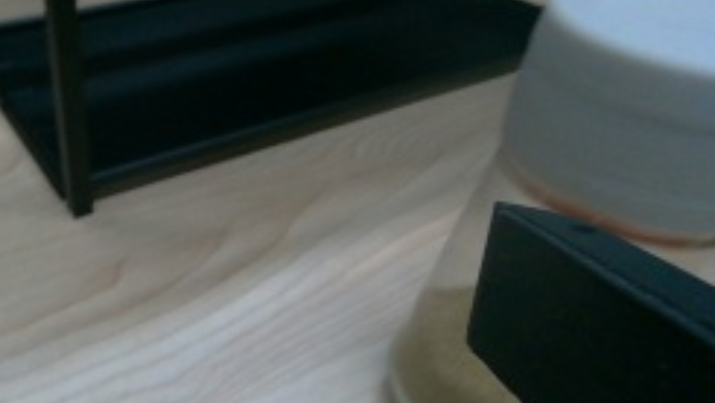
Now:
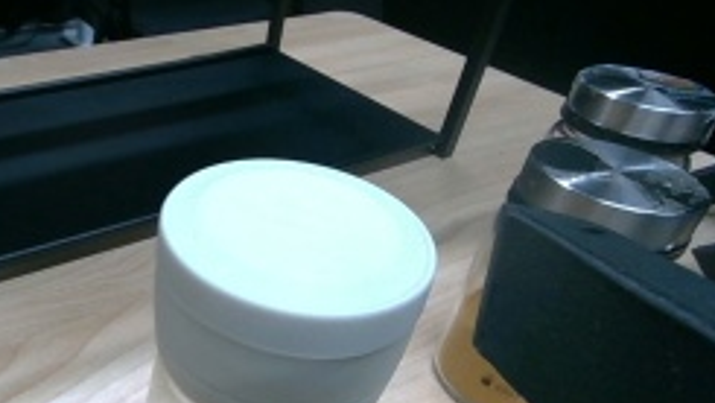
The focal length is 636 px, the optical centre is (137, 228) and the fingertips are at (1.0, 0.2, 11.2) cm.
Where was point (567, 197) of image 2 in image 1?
out of view
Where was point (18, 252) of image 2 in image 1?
[203, 144]
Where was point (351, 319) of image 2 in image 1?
out of view
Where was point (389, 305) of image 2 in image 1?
out of view
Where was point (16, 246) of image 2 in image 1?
[199, 139]
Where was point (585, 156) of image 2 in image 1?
out of view
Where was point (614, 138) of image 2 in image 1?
out of view
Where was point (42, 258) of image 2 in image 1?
[224, 149]
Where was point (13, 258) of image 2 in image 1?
[200, 148]
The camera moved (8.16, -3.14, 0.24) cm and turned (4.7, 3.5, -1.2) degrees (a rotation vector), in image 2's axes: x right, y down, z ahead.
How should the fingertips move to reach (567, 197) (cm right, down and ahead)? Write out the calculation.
In image 1: out of view, so can't triangulate
Depth ≈ 24.9 cm
Right of the camera ≈ 17.0 cm
Down from the camera ≈ -1.3 cm
From the fingertips = (right, down, depth) - fingertips = (17.0, -1.3, 24.9) - (1.0, 0.2, 11.2) = (16.0, -1.5, 13.7) cm
Would closing now pinch that exact spot? no
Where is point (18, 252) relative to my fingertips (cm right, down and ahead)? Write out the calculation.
In image 1: (203, 144)
Lens distortion: small
With the camera's turn undone = (203, 144) rotated by (-4.7, -3.5, 1.2) degrees = (165, 198)
Parallax in x = 165 - 18 = 147 px
Pixels from centre = 165 - 137 = 28 px
Depth = (focal length * move right - pixels from centre * move ahead) / parallax = (636 * 8.16 - 28 * 0.24) / 147 = (5189.76 - 6.72) / 147 = 5183.04 / 147 = 35.3 cm
Right of the camera = (x - centre x) * depth / focal length = (18 - 137) * 35.3 / 636 = -6.6 cm
Down from the camera = (y - centre y) * depth / focal length = (252 - 228) * 35.3 / 636 = 1.3 cm
From the fingertips = (right, down, depth) - fingertips = (-6.6, 1.3, 35.3) - (1.0, 0.2, 11.2) = (-7.6, 1.1, 24.1) cm
Would closing now pinch that exact spot? no
